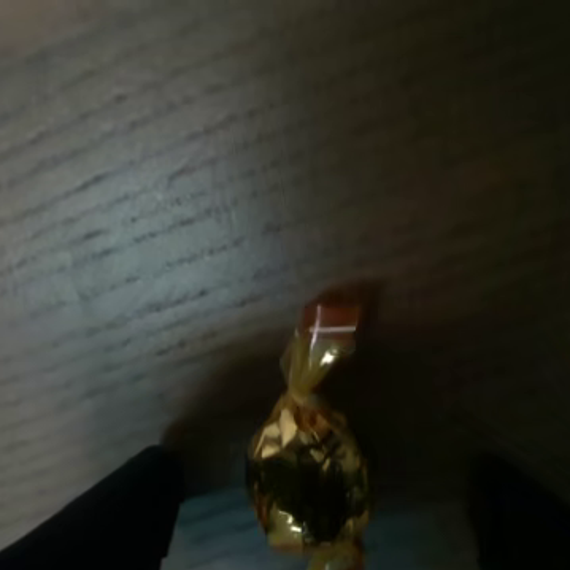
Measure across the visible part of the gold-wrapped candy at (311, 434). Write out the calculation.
True size ≈ 1.6 cm
Edges: (256, 434), (351, 434)
Size in the image = 351 - 256 = 95 px
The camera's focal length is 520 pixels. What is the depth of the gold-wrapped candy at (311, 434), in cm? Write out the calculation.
Depth = focal length × true size / size in the image = 520 × 1.6 / 95 = 8.8 cm
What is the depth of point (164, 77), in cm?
8.1
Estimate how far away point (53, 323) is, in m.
0.09
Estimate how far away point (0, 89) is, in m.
0.08
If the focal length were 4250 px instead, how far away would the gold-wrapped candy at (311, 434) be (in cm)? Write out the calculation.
Depth = focal length × true size / size in the image = 4250 × 1.6 / 95 = 71.6 cm
